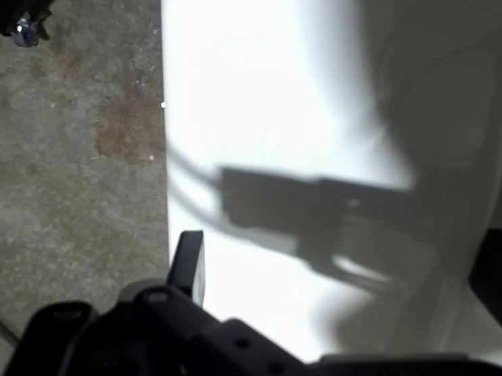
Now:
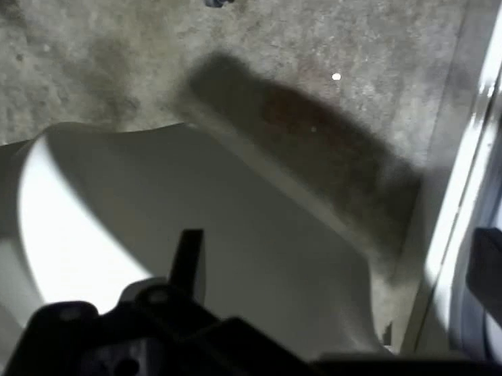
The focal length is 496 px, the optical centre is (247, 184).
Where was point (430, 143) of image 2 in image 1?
hidden
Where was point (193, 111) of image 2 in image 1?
[27, 152]
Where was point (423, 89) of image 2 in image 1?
hidden
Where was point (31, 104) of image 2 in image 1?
out of view
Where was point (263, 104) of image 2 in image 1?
[98, 138]
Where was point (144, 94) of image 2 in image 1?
out of view
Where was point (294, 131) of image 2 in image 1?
[132, 161]
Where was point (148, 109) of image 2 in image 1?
out of view
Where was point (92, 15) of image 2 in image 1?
out of view
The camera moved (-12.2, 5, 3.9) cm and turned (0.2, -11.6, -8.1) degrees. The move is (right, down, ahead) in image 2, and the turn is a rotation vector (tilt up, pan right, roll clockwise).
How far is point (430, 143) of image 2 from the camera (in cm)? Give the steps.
In image 1: hidden, so can't triangulate
Depth ≈ 101.4 cm
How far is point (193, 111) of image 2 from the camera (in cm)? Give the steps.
In image 1: (27, 152)
Lens distortion: small
Corrected for the turn = (27, 152) rotated by (-0.2, 11.6, 8.1) degrees = (144, 134)
Disparity in x = 144 - 193 = -49 px
Pixels from centre = 144 - 247 = -103 px
Depth = (focal length · move right - pixels from centre · move ahead) / disparity = (496 · (-12.2) - (-103) · 3.9) / (-49) = (-6051.2 - (-401.7)) / (-49) = -5649.5 / (-49) = 115.3 cm
